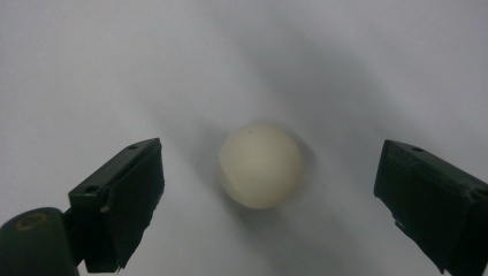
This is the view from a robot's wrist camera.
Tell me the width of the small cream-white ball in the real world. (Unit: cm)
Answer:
3.8
